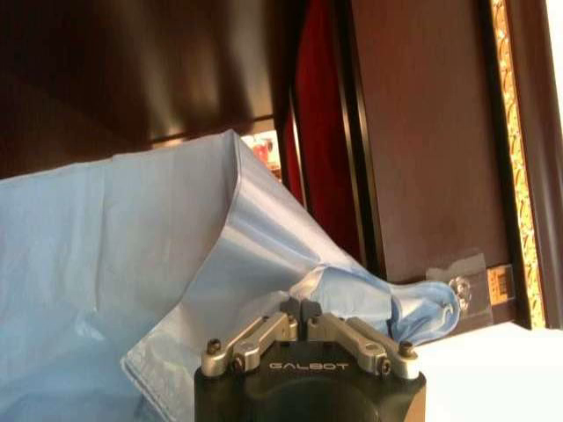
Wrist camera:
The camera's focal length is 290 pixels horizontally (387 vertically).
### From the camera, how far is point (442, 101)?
0.272 m.

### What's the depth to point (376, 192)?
0.264 m.

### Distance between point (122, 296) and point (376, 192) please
0.230 m.

